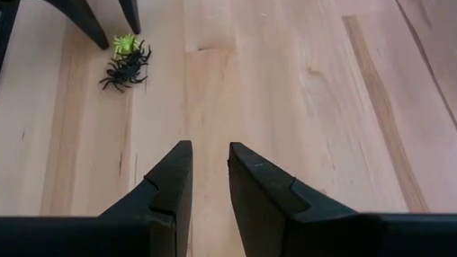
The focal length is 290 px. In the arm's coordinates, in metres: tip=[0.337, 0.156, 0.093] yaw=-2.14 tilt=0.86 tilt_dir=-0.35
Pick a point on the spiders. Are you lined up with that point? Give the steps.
Spiders: at (127, 69)
Where the gripper would land, going straight down: (240, 203)
Offset right in the picture ~ -0.087 m
Offset up in the picture ~ 0.113 m
Picture right, in the arm's axes = (cos(yaw), sin(yaw)) = (cos(-2.14), sin(-2.14)) = (-0.539, -0.842)
Picture up, in the arm's axes = (-sin(yaw), cos(yaw)) = (0.842, -0.539)
Move = offset right * picture right + offset up * picture up = -0.087 * (-0.539, -0.842) + 0.113 * (0.842, -0.539) = (0.142, 0.012) m
Target = tip + move = (0.337, 0.156) + (0.142, 0.012) = (0.479, 0.168) m
Length of the move = sqrt(0.142**2 + 0.012**2) = 0.143 m
Lined up (within 0.02 m)? 0.143 >= 0.02, so no
